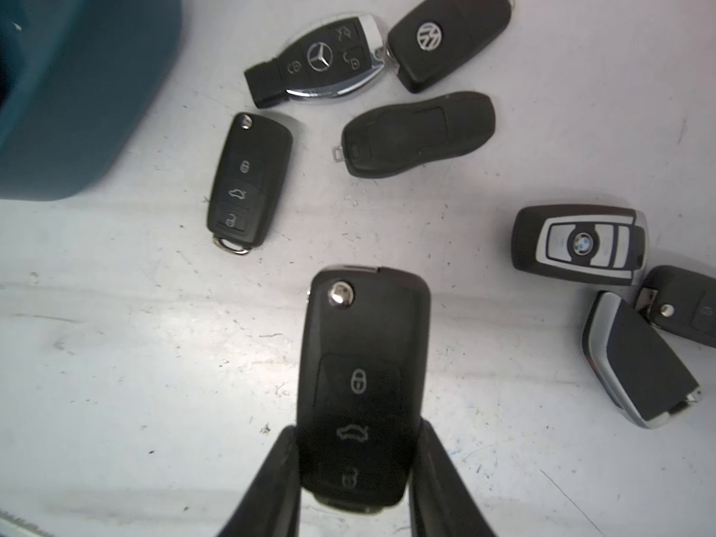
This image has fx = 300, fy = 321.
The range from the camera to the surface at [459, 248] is 17.7 cm.
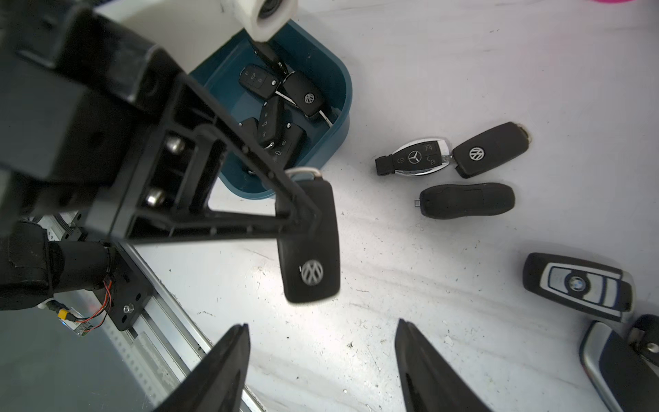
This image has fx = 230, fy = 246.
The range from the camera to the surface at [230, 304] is 28.5 cm.
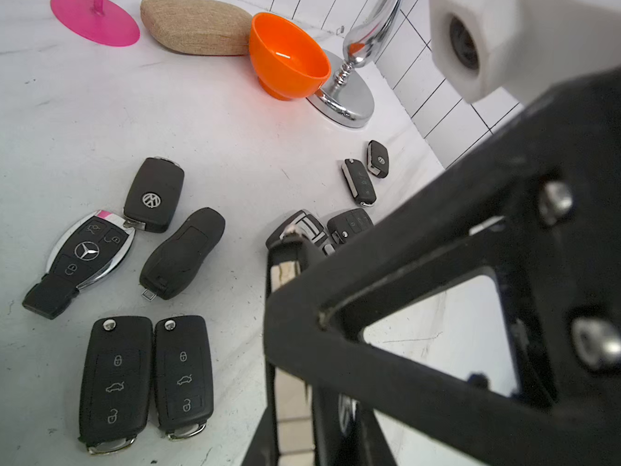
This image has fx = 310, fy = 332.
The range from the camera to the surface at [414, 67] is 67.8 cm.
